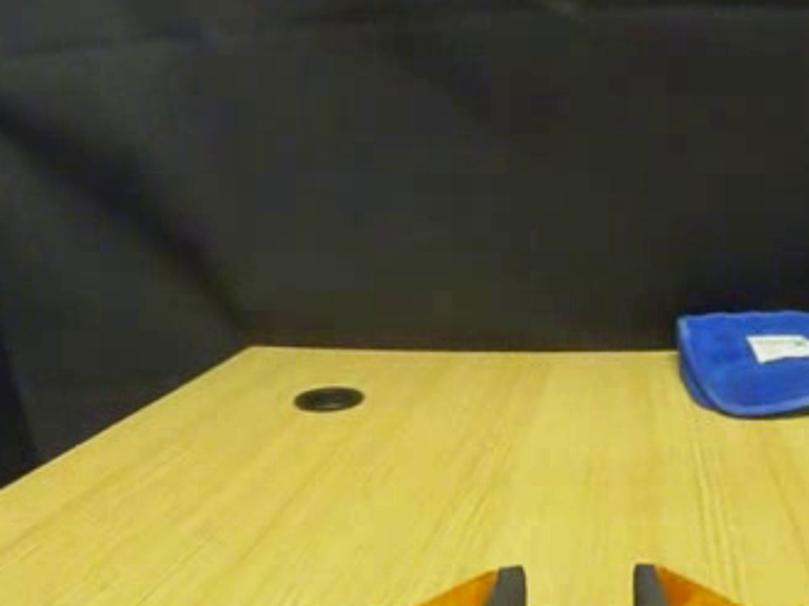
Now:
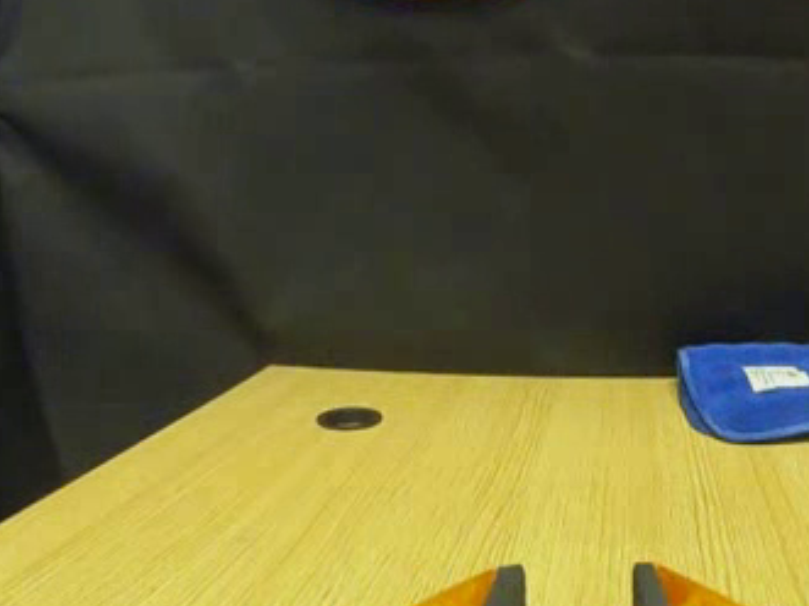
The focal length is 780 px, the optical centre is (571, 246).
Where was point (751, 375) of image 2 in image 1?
[756, 345]
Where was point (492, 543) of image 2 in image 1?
[478, 527]
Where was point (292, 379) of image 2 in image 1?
[271, 359]
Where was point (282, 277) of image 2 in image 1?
[259, 253]
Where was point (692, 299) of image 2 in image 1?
[691, 266]
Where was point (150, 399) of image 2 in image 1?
[129, 384]
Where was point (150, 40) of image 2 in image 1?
[119, 10]
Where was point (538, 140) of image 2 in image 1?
[524, 100]
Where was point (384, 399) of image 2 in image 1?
[367, 378]
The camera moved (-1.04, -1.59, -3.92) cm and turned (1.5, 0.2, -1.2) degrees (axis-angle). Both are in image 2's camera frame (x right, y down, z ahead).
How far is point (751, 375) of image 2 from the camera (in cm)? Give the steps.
Match in image 1: (756, 345)
Lens distortion: too large to triangulate
Depth by eye ≈ 67.3 cm
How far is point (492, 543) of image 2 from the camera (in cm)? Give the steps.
Match in image 1: (478, 527)
Lens distortion: too large to triangulate
Depth by eye ≈ 43.1 cm
